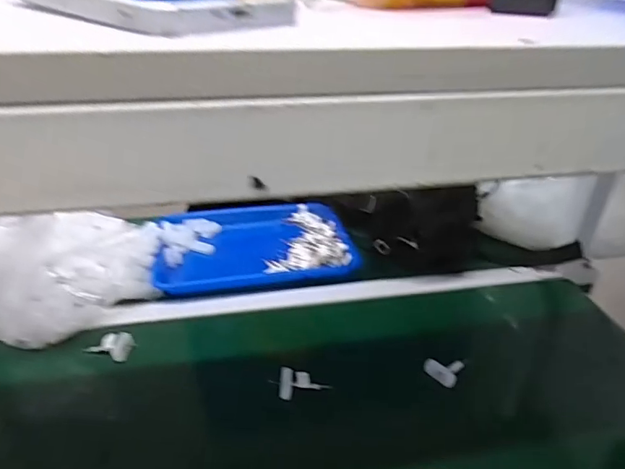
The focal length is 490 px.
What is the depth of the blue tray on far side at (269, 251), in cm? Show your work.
Opposite edges: (151, 270), (359, 250)
True size ≈ 36.7 cm
Apparent size = sqrt((359 - 151)^2 + (270 - 250)^2) = 209 px
Depth = focal length * true size / apparent size = 490 * 36.7 / 209 = 86.0 cm
